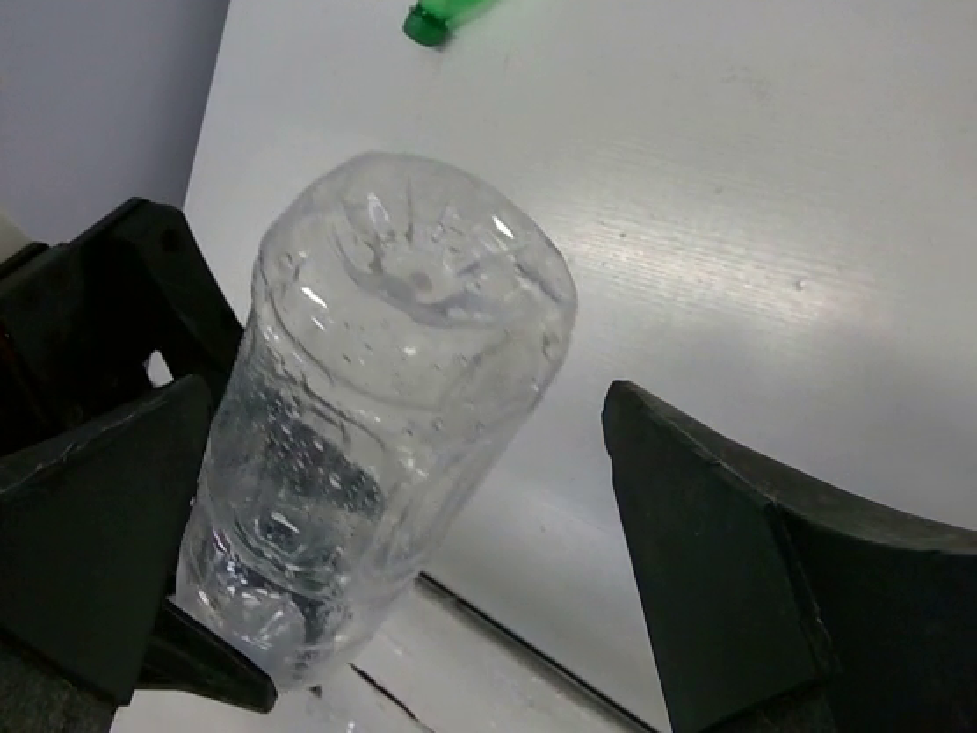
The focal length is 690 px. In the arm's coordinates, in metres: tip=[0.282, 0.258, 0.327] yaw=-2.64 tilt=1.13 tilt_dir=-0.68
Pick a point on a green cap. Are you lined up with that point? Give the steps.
Green cap: at (424, 29)
Where the gripper would land if lowered vertically: (403, 394)
Gap right in the picture ≈ -0.217 m (measured parallel to the ground, though from here the point appears right of the landing spot)
Gap up in the picture ≈ 0.272 m
Picture right, in the arm's axes = (cos(yaw), sin(yaw)) = (cos(-2.64), sin(-2.64)) = (-0.877, -0.481)
Picture up, in the arm's axes = (-sin(yaw), cos(yaw)) = (0.481, -0.877)
Move = gap right × picture right + gap up × picture up = -0.217 × (-0.877, -0.481) + 0.272 × (0.481, -0.877) = (0.321, -0.134) m
New position = tip + move = (0.282, 0.258) + (0.321, -0.134) = (0.603, 0.124) m
Length of the move = √(0.321² + (-0.134)²) = 0.348 m
Lined up (within 0.02 m)? 0.348 ≥ 0.02, so no
